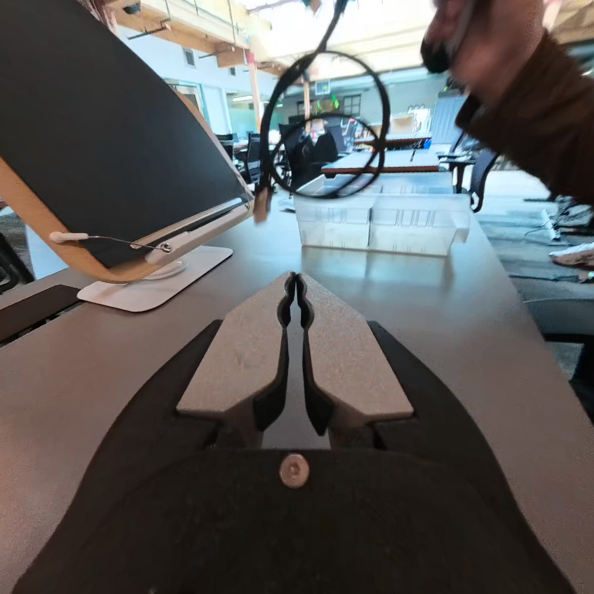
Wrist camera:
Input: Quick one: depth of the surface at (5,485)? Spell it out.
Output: one hundred seventy-six millimetres
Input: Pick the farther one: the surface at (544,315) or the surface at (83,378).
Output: the surface at (544,315)
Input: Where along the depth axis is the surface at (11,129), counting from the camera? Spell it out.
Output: two hundred twenty-one millimetres
